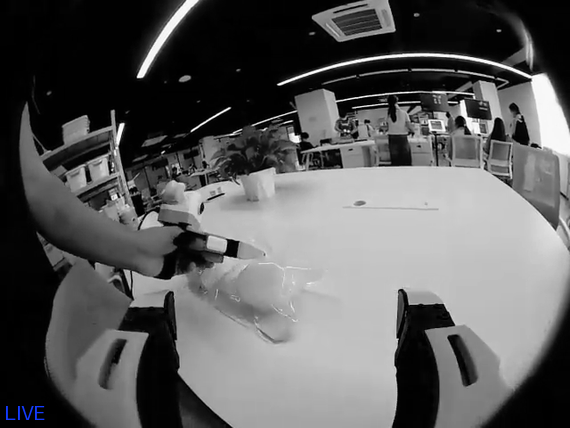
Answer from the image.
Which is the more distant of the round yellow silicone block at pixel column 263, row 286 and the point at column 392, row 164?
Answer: The point at column 392, row 164 is the farther one.
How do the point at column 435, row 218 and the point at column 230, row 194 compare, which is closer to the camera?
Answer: It looks like the point at column 435, row 218 is nearer.
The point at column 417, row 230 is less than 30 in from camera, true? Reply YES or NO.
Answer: YES
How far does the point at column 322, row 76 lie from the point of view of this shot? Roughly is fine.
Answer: 156 in, roughly.
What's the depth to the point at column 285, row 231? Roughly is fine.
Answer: It's roughly 19 in from the lens.
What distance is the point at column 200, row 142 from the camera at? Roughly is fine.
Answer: 224 in or so.
